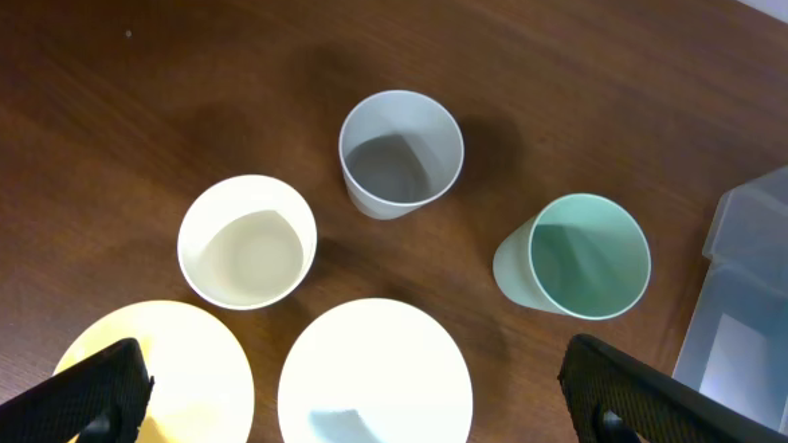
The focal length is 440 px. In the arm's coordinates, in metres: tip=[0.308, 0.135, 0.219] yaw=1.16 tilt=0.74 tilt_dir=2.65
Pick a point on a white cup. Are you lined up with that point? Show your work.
White cup: at (402, 138)
Going straight down, the gripper lands at: (332, 341)
Offset right in the image ≈ 0.048 m
Offset up in the image ≈ 0.146 m
Image right, in the arm's axes = (cos(yaw), sin(yaw)) = (cos(1.16), sin(1.16)) = (0.399, 0.917)
Image up, in the arm's axes = (-sin(yaw), cos(yaw)) = (-0.917, 0.399)
Move = offset right × image right + offset up × image up = 0.048 × (0.399, 0.917) + 0.146 × (-0.917, 0.399) = (-0.115, 0.102) m
New position = tip + move = (0.308, 0.135) + (-0.115, 0.102) = (0.193, 0.237) m
Length of the move = √((-0.115)² + 0.102²) = 0.154 m
Lined up (within 0.02 m)? 0.154 ≥ 0.02, so no
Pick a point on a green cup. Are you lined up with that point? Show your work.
Green cup: at (571, 261)
Going straight down, the gripper lands at: (332, 341)
Offset right in the image ≈ 0.179 m
Offset up in the image ≈ 0.059 m
Image right, in the arm's axes = (cos(yaw), sin(yaw)) = (cos(1.16), sin(1.16)) = (0.399, 0.917)
Image up, in the arm's axes = (-sin(yaw), cos(yaw)) = (-0.917, 0.399)
Move = offset right × image right + offset up × image up = 0.179 × (0.399, 0.917) + 0.059 × (-0.917, 0.399) = (0.017, 0.188) m
New position = tip + move = (0.308, 0.135) + (0.017, 0.188) = (0.325, 0.323) m
Length of the move = √(0.017² + 0.188²) = 0.189 m
Lined up (within 0.02 m)? 0.189 ≥ 0.02, so no
